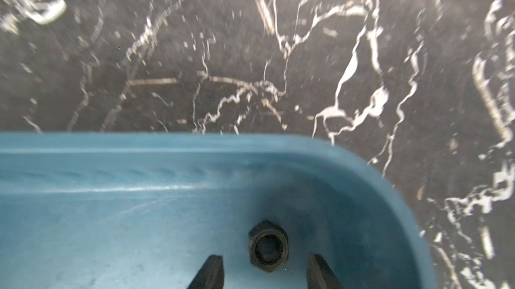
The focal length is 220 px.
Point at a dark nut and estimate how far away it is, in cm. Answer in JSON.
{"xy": [267, 236], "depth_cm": 12.3}
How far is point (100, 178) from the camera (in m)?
0.11
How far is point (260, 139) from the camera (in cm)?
7.2
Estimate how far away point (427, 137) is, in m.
0.15
